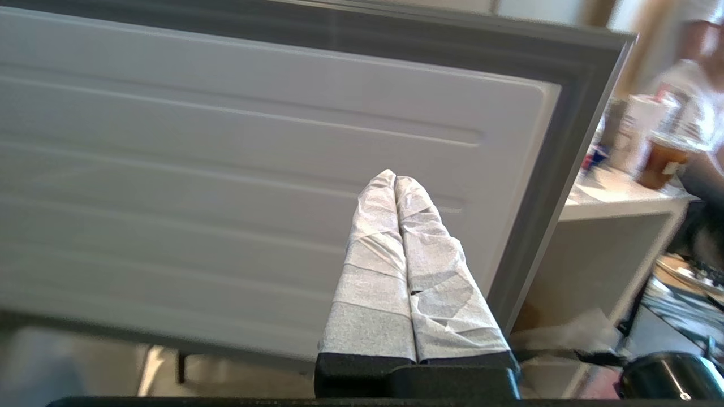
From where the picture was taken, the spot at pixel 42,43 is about 303 millimetres away.
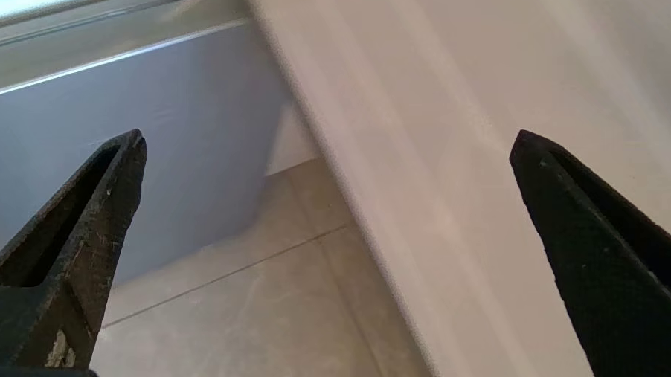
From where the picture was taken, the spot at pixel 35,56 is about 351 millimetres away.
